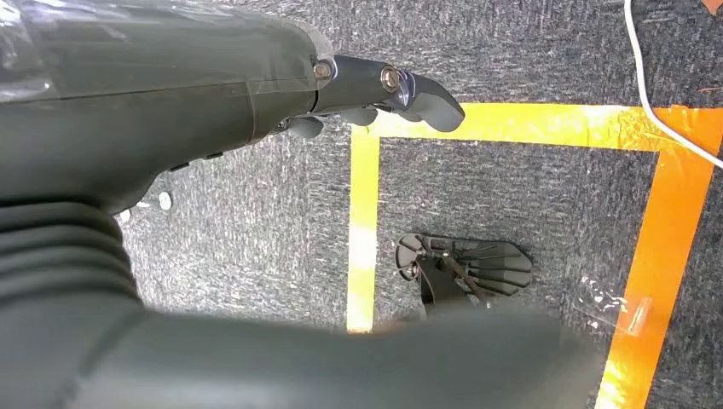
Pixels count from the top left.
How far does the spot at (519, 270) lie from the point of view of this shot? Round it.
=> Approx. 0.39 m.
